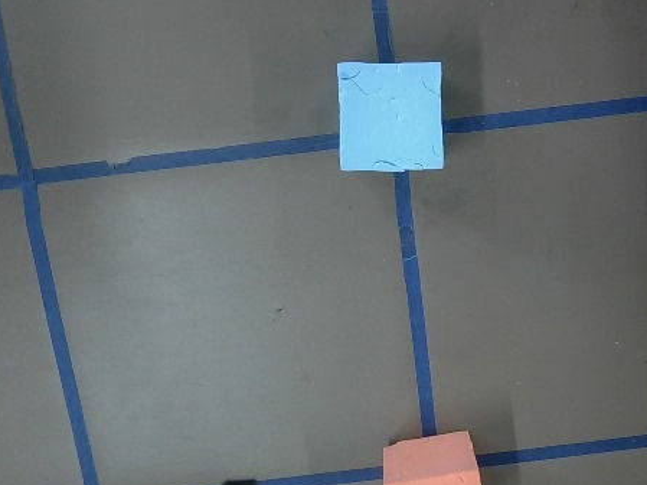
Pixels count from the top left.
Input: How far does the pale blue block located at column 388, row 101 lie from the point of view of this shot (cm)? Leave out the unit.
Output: 38
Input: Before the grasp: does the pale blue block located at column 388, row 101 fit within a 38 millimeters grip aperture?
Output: no
